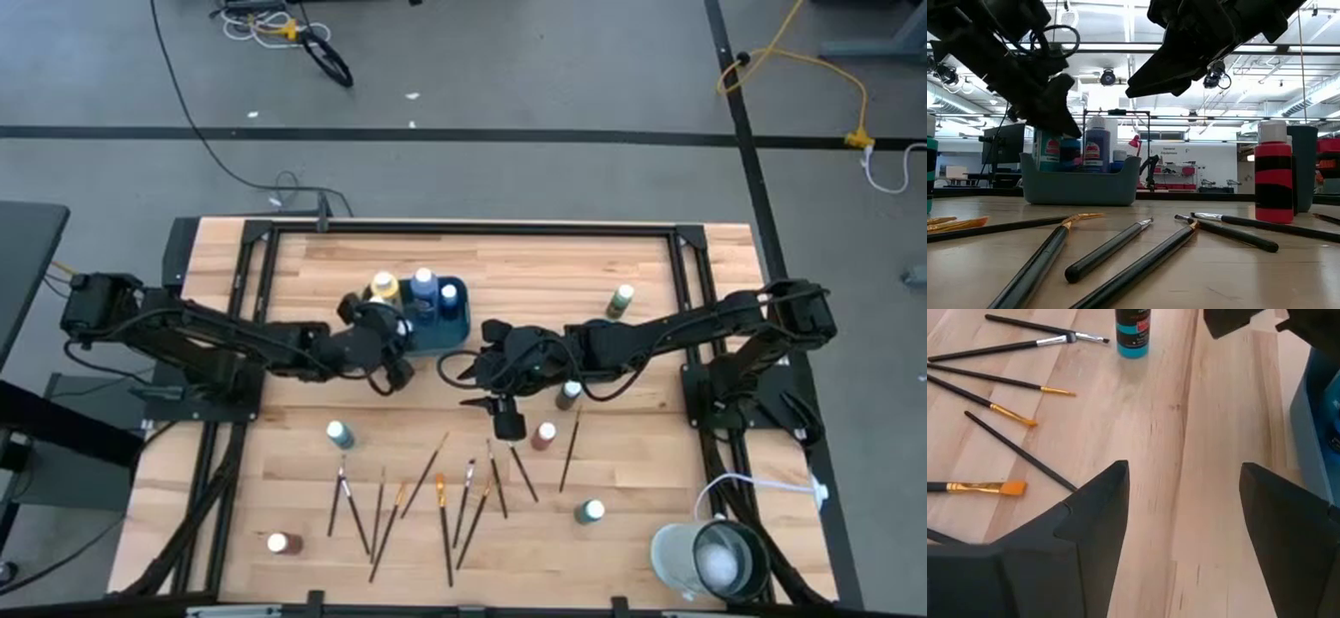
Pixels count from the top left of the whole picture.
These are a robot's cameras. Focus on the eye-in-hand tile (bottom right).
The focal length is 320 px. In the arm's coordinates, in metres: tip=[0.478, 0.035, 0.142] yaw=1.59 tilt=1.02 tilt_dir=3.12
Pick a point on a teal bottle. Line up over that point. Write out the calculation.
Teal bottle: pixel (1132, 316)
Going straight down, the gripper lands at: (1160, 593)
Error right in the picture ~ -0.033 m
Error up in the picture ~ 0.213 m
Picture right, in the arm's axes = (cos(yaw), sin(yaw)) = (cos(1.59), sin(1.59)) = (-0.019, 1.000)
Picture up, in the arm's axes = (-sin(yaw), cos(yaw)) = (-1.000, -0.019)
Move = error right * picture right + error up * picture up = -0.033 * (-0.019, 1.000) + 0.213 * (-1.000, -0.019) = (-0.212, -0.037) m
Target = tip + move = (0.478, 0.035) + (-0.212, -0.037) = (0.266, -0.002) m
Length of the move = sqrt((-0.212)**2 + (-0.037)**2) = 0.215 m
Lined up already (within 0.02 m)? 0.215 >= 0.02, so no
